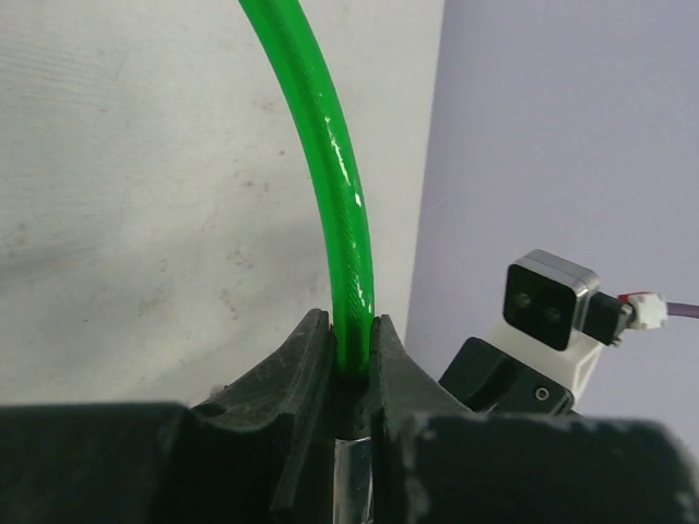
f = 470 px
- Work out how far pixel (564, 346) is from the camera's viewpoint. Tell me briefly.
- Depth: 0.237 m.
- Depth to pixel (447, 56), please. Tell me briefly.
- Looks like 0.637 m.
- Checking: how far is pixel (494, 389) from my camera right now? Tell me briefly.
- Maybe 0.232 m.
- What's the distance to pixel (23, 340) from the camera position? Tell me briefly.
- Looks like 0.216 m.
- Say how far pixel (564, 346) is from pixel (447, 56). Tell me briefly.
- The distance is about 0.514 m.
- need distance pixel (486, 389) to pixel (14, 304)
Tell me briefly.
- Roughly 0.219 m in a straight line.
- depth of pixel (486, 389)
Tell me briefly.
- Approximately 0.230 m.
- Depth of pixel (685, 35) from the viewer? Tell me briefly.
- It's about 0.516 m away.
